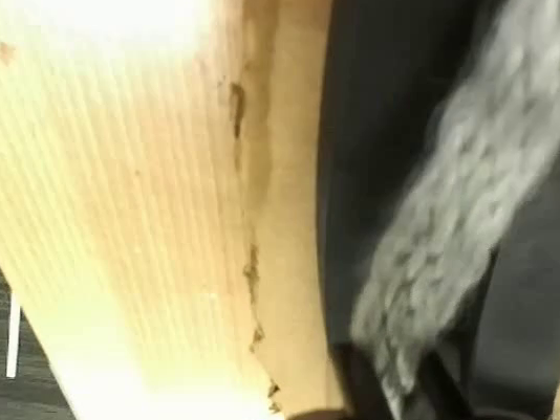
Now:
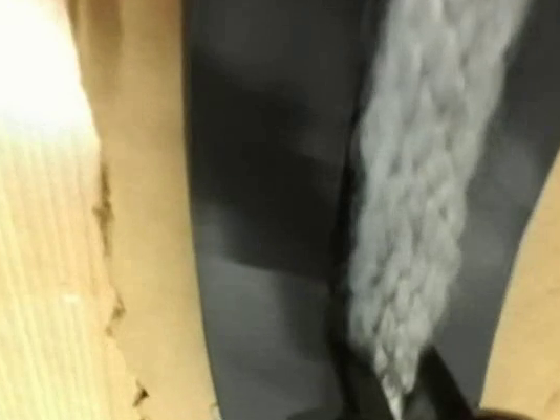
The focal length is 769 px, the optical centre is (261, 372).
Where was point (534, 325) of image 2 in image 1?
out of view
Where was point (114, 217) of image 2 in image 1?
[263, 280]
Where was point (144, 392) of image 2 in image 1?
[279, 387]
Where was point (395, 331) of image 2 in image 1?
moved
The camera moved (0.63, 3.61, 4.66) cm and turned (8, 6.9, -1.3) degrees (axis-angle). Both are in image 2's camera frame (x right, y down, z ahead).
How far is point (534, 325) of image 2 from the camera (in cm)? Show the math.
Match in image 1: out of view, so can't triangulate
Depth by eye: about 20.2 cm
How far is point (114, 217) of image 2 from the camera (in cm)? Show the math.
Match in image 1: (263, 280)
Lens distortion: small
Corrected for the turn = (263, 280) rotated by (-8, -6.9, 1.3) degrees = (171, 387)
Shift in y = 387 - 217 = 170 px
Pixels from centre = 387 - 372 = 15 px
Depth = (focal length * move down - pixels from centre * move ahead) / shift = (769 * 3.61 - 15 * 4.66) / 170 = (2776.09 - 69.9) / 170 = 2706.19 / 170 = 15.9 cm
